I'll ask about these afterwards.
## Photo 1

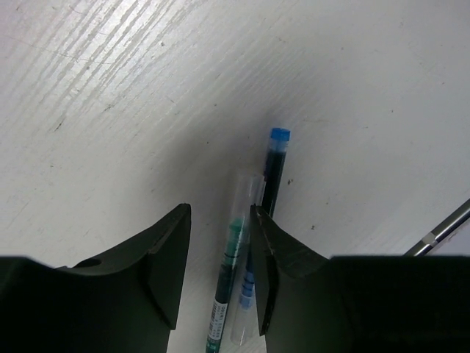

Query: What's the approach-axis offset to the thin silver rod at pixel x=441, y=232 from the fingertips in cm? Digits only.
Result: 1.3
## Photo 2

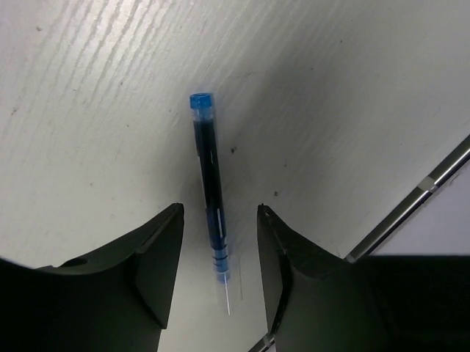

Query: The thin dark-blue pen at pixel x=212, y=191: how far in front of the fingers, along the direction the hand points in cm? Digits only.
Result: 0.7
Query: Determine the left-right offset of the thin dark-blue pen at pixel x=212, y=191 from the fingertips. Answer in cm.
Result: left: 0.4
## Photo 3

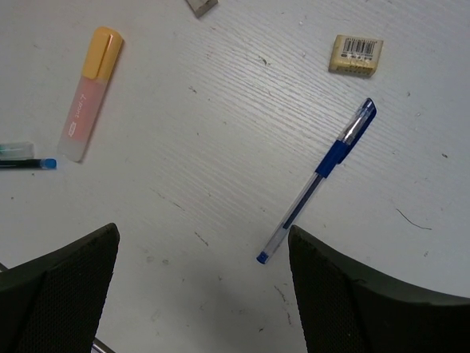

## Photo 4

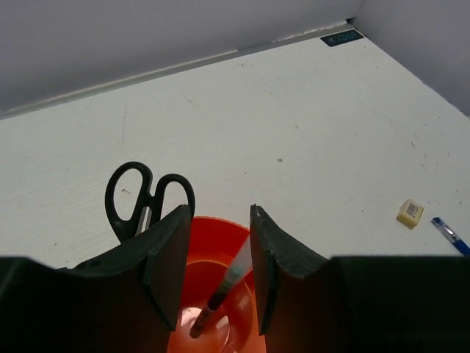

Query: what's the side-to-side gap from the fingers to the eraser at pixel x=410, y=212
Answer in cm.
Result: right: 23.8
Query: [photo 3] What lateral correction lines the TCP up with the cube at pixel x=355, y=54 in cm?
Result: right: 10.5
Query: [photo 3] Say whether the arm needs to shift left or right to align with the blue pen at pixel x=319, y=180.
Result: right
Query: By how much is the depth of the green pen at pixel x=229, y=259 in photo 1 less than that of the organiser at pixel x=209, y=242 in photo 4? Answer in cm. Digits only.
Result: 7.3
